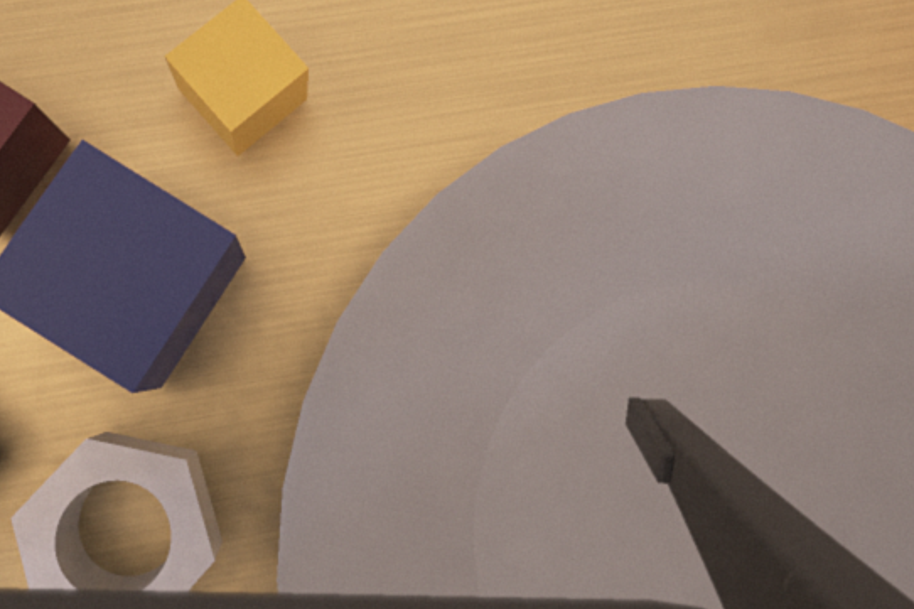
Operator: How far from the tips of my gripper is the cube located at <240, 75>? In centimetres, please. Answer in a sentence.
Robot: From the end effector fingertips to the cube located at <240, 75> it is 9.2 cm.
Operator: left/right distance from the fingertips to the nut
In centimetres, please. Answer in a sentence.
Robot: The lateral shift required before the jaws line up with the nut is 4.0 cm to the left.
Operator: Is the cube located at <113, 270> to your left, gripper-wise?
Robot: yes
